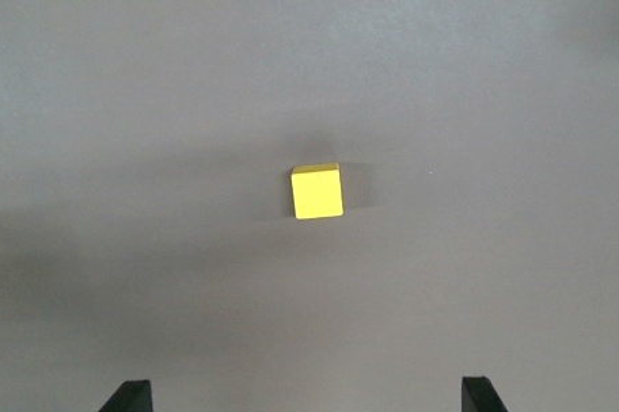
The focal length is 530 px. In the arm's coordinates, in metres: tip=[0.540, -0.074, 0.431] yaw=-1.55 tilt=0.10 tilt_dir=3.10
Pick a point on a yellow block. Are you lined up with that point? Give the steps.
Yellow block: at (316, 187)
Where the gripper would land: (330, 175)
Gap right in the image ≈ -0.014 m
Gap up in the image ≈ -0.013 m
Image right, in the arm's axes = (cos(yaw), sin(yaw)) = (cos(-1.55), sin(-1.55)) = (0.021, -1.000)
Image up, in the arm's axes = (-sin(yaw), cos(yaw)) = (1.000, 0.021)
Move = gap right × image right + gap up × image up = -0.014 × (0.021, -1.000) + (-0.013) × (1.000, 0.021) = (-0.013, 0.014) m
New position = tip + move = (0.540, -0.074) + (-0.013, 0.014) = (0.527, -0.060) m
Distance to move = √((-0.013)² + 0.014²) = 0.019 m
Lined up (within 0.02 m)? 0.019 < 0.02, so yes
